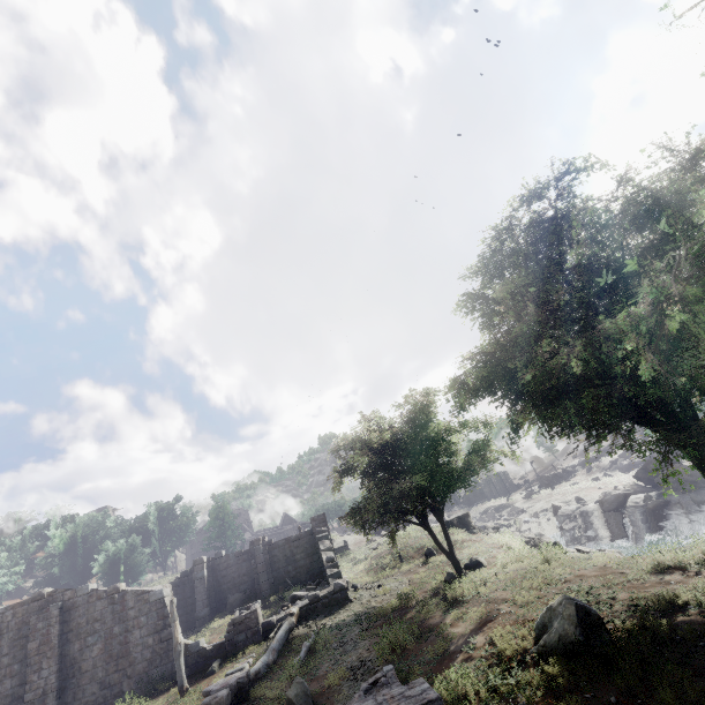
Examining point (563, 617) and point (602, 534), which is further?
point (602, 534)

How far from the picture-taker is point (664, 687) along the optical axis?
6.69 metres

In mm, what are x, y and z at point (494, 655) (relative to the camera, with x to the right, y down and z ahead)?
(3791, 8167, 9867)

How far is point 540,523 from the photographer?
54.5m

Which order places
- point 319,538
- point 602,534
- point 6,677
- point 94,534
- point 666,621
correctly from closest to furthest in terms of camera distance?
point 666,621, point 6,677, point 319,538, point 602,534, point 94,534

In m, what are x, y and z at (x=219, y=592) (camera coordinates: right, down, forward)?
(-9.86, 17.89, 26.98)

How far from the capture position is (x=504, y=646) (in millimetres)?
9852

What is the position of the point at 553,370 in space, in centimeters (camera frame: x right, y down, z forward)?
(423, 42, 787)

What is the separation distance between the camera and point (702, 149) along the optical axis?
32.5ft

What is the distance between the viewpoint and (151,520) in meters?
53.9

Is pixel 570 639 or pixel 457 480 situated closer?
pixel 570 639

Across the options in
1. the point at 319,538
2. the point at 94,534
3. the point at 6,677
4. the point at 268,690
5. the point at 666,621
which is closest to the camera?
the point at 666,621

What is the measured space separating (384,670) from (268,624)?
10.5 meters

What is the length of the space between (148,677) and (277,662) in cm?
742

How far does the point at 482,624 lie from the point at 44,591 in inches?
849

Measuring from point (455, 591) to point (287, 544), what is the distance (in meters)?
17.2

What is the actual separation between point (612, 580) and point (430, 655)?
21.8 ft

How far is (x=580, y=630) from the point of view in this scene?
869 centimetres

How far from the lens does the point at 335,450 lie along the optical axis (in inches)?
782

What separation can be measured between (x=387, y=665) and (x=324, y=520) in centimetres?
1824

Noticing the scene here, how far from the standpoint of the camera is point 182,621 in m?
25.9

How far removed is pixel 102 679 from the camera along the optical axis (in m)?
17.2

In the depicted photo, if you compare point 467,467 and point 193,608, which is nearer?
point 467,467
